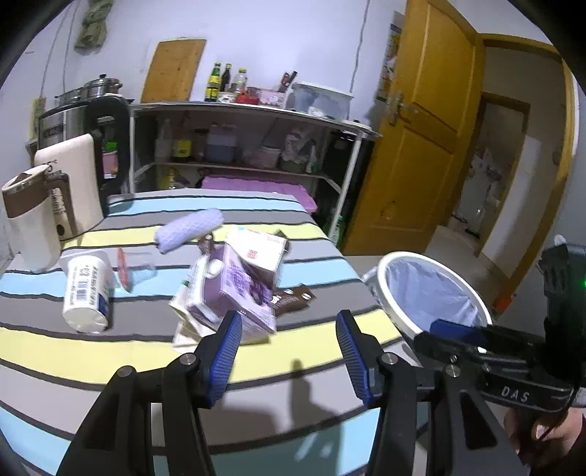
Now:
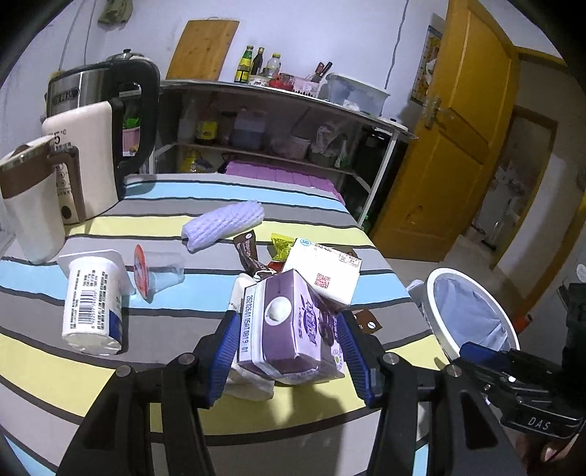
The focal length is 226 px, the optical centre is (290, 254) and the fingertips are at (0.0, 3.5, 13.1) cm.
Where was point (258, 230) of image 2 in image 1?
[217, 233]
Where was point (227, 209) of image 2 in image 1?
[190, 216]
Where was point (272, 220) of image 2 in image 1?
[231, 223]
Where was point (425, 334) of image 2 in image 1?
[371, 309]
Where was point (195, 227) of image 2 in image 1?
[165, 233]
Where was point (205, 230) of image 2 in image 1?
[173, 234]
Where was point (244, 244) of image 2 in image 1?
[204, 244]
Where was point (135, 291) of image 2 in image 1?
[119, 285]
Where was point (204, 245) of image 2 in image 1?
[172, 247]
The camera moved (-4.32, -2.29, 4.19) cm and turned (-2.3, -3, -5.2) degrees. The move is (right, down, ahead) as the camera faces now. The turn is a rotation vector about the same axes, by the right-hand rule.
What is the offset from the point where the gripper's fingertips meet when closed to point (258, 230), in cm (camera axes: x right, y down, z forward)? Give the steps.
Same point in image 1: (217, 233)
Lens distortion: too large to triangulate
Depth by eye ≈ 27.2 cm
Right of the camera = (x - centre x) * depth / focal length = (258 - 290) * 27.2 / 226 = -3.9 cm
Down from the camera = (y - centre y) * depth / focal length = (230 - 254) * 27.2 / 226 = -2.9 cm
From the fingertips = (right, down, depth) - fingertips = (-3.9, -2.9, 27.2) - (0.0, 3.5, 13.1) = (-3.9, -6.4, 14.1) cm
Is that point where the fingertips would close? no
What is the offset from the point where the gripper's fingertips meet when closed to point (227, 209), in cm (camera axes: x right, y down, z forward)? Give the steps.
Same point in image 1: (190, 216)
Lens distortion: too large to triangulate
Depth by eye ≈ 24.0 cm
Right of the camera ≈ -7.0 cm
Down from the camera ≈ -5.0 cm
From the fingertips = (right, down, depth) - fingertips = (-7.0, -5.0, 24.0) - (0.0, 3.5, 13.1) = (-7.0, -8.5, 10.9) cm
Is that point where the fingertips would close? no
